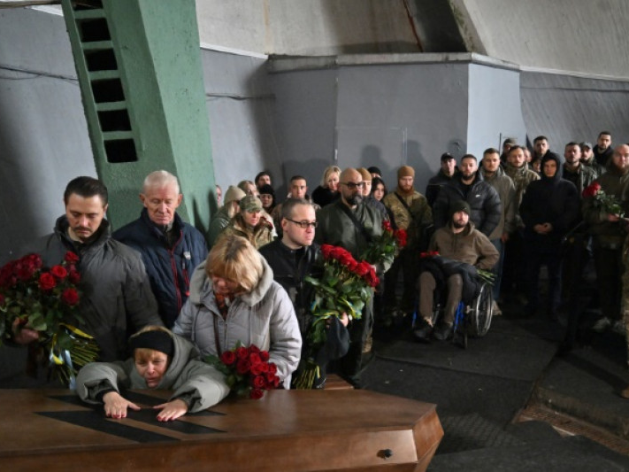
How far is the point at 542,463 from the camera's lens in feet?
12.4

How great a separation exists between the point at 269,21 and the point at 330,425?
8236mm

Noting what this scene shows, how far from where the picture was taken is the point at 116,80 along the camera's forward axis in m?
5.33

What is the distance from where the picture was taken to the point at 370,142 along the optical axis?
379 inches

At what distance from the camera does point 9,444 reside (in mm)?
2266

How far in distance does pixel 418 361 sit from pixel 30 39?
4.65 m

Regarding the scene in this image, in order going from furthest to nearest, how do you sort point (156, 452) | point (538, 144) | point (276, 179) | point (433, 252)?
point (276, 179), point (538, 144), point (433, 252), point (156, 452)

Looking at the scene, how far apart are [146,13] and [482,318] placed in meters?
3.96

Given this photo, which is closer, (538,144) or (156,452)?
(156,452)

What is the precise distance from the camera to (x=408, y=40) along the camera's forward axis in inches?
410

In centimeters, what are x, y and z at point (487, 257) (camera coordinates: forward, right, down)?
(638, 168, 21)

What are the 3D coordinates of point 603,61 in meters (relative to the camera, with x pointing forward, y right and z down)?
(12.59, 5.55, -3.34)

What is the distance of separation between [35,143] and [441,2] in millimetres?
6691

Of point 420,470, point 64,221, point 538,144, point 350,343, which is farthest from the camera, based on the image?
point 538,144

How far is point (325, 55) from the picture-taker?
10077 millimetres

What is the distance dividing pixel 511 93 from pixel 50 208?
733cm

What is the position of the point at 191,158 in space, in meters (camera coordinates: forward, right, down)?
(5.61, -1.03, -0.66)

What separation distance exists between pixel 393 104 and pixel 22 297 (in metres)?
7.07

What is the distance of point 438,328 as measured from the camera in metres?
6.34

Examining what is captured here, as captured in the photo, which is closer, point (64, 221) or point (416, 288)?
point (64, 221)

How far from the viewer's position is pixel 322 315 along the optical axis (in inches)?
161

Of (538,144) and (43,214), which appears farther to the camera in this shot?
(538,144)

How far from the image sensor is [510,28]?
10985 millimetres
